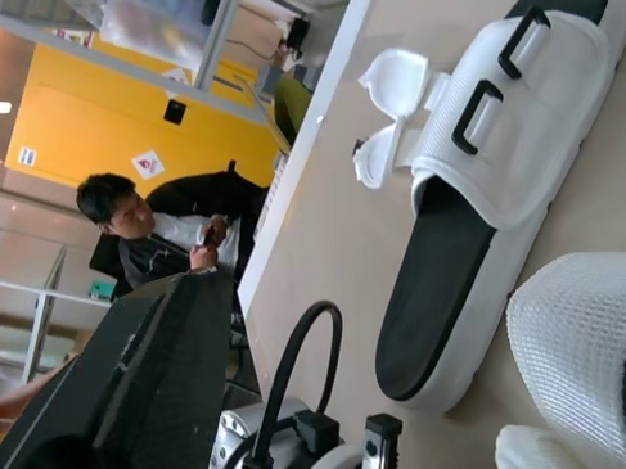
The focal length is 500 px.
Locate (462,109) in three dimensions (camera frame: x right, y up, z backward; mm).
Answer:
(67, 56, -222)

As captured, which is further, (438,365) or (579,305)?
(438,365)

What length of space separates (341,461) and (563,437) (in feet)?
0.47

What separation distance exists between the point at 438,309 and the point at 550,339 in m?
0.17

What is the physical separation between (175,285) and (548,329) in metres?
0.07

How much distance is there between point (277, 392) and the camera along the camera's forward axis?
0.706 feet

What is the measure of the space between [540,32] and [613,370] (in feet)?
0.60

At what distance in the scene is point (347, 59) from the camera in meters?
0.69

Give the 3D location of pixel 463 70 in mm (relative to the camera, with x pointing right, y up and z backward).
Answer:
(73, 80, -241)

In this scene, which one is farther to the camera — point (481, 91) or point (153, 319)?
point (481, 91)

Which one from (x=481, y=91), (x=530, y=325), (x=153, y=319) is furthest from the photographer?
(x=481, y=91)

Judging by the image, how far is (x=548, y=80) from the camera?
0.718 feet

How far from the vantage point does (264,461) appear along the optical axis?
0.19m

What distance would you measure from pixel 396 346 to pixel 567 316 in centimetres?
20.7

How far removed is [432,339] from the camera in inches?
10.03

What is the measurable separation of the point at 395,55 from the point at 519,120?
0.15 meters

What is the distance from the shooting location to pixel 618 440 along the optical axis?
8.0 centimetres

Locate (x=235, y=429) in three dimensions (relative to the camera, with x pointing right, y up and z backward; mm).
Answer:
(-39, -100, -262)

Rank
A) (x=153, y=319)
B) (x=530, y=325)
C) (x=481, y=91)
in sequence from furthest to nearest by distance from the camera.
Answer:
(x=481, y=91) → (x=530, y=325) → (x=153, y=319)

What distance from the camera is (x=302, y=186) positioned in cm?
69.6

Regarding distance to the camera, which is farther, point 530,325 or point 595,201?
point 595,201

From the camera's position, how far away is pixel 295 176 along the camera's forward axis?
2.464ft

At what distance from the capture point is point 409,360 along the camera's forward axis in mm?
269
